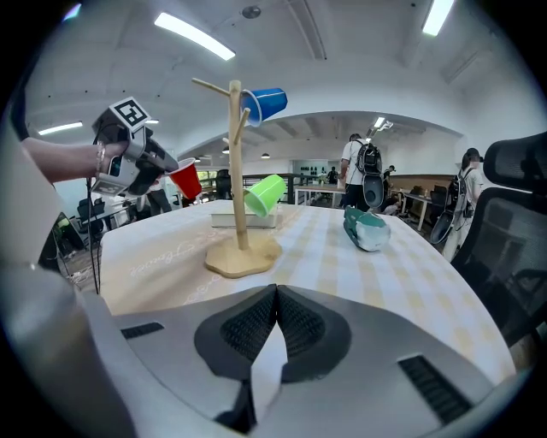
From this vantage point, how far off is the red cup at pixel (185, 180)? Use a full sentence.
In this image, the depth of the red cup at pixel (185, 180) is roughly 23 cm.
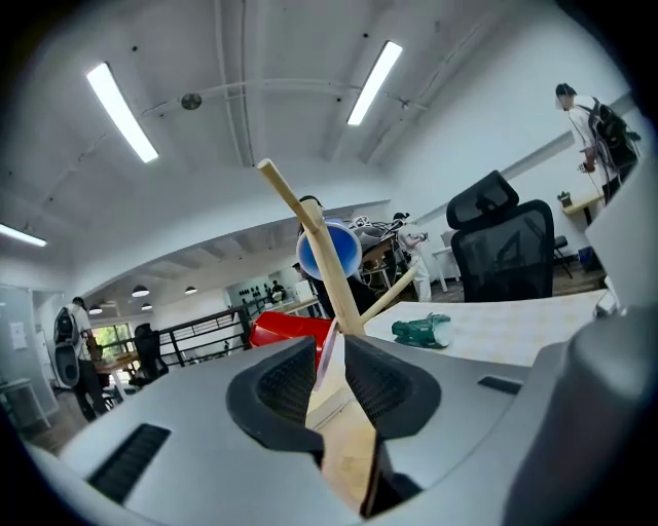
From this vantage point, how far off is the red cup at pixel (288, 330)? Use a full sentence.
In this image, the depth of the red cup at pixel (288, 330) is roughly 14 cm.
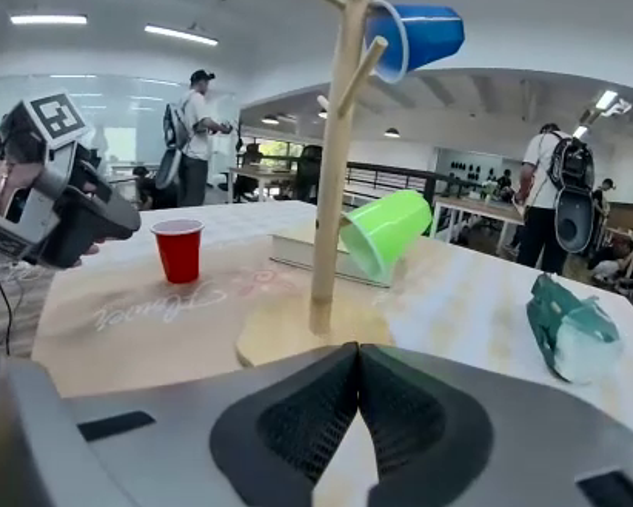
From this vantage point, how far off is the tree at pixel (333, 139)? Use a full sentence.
In this image, the depth of the tree at pixel (333, 139) is roughly 17 cm.
